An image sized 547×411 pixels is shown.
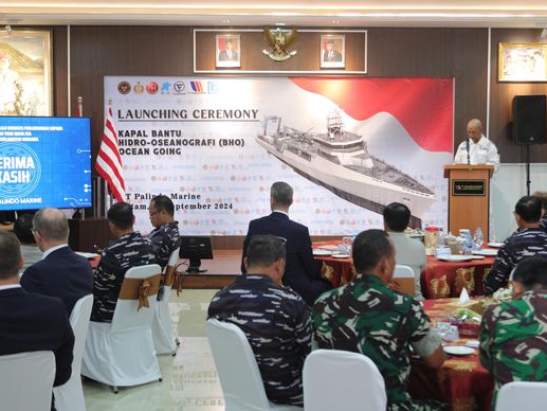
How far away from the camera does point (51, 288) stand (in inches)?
166

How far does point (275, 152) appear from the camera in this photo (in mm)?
11298

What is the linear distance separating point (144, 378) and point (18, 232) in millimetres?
1358

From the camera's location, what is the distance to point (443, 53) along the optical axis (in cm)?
1137

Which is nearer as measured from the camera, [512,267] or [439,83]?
[512,267]

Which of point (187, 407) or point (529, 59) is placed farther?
point (529, 59)

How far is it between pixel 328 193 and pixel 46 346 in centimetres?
850

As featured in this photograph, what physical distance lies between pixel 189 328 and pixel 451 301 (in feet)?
11.3

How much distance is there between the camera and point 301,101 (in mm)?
11237

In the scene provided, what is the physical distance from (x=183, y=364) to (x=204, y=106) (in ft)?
18.7

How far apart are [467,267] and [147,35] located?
22.1 ft

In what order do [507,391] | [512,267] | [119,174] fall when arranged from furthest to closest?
[119,174], [512,267], [507,391]

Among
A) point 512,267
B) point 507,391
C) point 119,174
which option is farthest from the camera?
point 119,174

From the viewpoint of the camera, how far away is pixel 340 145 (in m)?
11.3

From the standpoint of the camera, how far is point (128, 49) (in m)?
11.3

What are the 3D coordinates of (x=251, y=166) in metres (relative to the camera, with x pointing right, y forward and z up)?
(-0.31, 11.31, 0.55)

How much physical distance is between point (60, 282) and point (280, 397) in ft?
4.83

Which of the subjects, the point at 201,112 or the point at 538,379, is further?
the point at 201,112

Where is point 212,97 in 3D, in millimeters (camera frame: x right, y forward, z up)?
(-862, 11228, 1509)

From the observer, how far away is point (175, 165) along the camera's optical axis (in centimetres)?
1129

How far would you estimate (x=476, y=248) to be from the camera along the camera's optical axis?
6.96 metres

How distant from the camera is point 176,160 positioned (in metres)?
11.3

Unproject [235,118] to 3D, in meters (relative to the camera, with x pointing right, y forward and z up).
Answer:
(-0.54, 11.24, 1.23)
